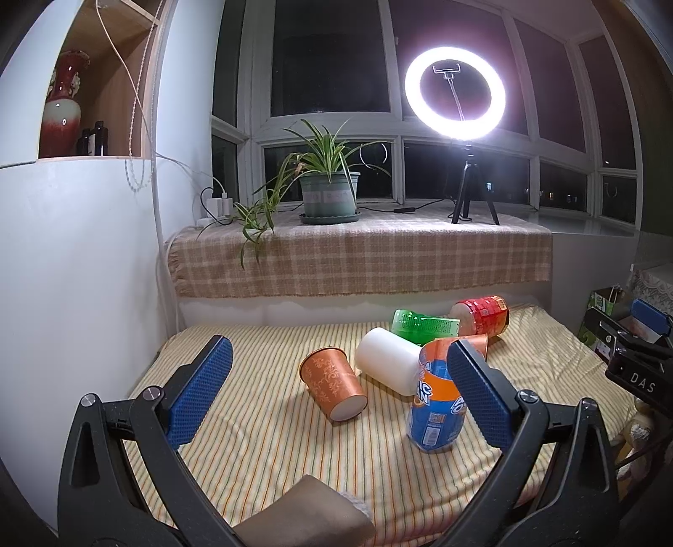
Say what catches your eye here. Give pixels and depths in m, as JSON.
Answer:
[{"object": "tripod", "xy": [456, 95], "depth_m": 0.486}, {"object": "striped cloth", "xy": [261, 425], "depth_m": 0.275}, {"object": "potted plant", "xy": [330, 194], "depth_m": 0.561}, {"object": "orange patterned paper cup", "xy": [332, 381], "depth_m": 0.290}, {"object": "white cup", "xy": [388, 366], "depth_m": 0.319}, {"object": "plaid cloth", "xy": [358, 256], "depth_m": 0.501}]

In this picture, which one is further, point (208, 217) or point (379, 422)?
point (208, 217)

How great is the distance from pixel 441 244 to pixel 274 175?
952mm

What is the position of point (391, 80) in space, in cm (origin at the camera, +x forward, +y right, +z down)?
(100.5, 26.4, -91.0)

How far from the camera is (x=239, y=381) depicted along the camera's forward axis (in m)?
0.36

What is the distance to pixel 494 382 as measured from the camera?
0.233 ft

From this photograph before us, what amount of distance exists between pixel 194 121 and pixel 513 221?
36.60 inches

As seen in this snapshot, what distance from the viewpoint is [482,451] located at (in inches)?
8.18

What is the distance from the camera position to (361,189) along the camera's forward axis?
1.24 metres

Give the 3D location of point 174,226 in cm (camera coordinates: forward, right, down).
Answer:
(54.0, -39.9, -9.9)

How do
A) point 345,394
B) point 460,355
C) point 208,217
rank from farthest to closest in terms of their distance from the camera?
point 208,217 → point 345,394 → point 460,355

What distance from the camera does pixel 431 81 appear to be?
0.49 meters

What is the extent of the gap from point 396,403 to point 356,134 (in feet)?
3.69

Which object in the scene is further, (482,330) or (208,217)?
(208,217)

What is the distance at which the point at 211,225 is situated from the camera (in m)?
0.63

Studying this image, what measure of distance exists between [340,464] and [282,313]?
360 mm

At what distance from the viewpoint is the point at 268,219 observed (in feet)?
1.43

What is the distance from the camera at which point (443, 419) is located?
204mm
